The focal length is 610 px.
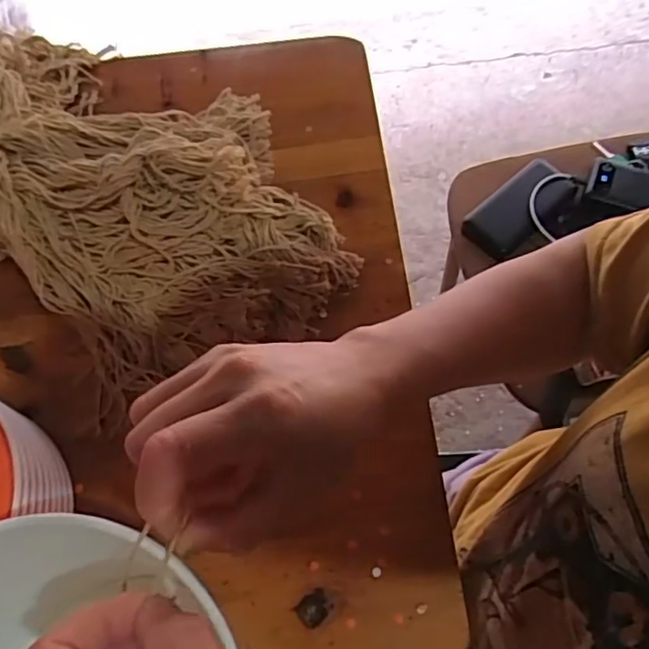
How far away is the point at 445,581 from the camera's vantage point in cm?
35.4

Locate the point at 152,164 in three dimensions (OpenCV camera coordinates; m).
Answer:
(-0.111, -0.103, 0.394)

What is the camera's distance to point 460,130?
1.384 meters

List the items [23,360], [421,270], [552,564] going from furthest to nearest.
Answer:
1. [421,270]
2. [23,360]
3. [552,564]

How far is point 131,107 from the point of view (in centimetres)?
53.7

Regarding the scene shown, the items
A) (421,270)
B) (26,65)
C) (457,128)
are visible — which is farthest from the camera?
(457,128)

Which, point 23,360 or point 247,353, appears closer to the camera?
point 247,353

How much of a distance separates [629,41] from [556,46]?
0.179m

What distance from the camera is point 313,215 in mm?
436

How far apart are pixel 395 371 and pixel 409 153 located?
115.4cm

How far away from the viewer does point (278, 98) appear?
52.2 cm

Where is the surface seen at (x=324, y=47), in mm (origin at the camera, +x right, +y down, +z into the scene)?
(0, -250, 550)

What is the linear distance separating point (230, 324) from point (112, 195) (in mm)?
112

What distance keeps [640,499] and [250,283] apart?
0.258 m

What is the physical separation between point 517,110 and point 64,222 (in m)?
1.262

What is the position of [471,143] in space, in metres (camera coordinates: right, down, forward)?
(0.331, -0.407, 1.375)

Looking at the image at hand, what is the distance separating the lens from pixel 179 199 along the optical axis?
1.319 ft

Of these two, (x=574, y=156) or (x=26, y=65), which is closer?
(x=26, y=65)

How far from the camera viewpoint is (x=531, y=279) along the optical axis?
0.364 meters

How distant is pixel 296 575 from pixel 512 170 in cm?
65.0

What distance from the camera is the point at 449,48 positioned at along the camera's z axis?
1.504 meters

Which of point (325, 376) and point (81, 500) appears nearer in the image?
point (325, 376)

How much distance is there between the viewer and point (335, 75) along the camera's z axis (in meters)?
0.537
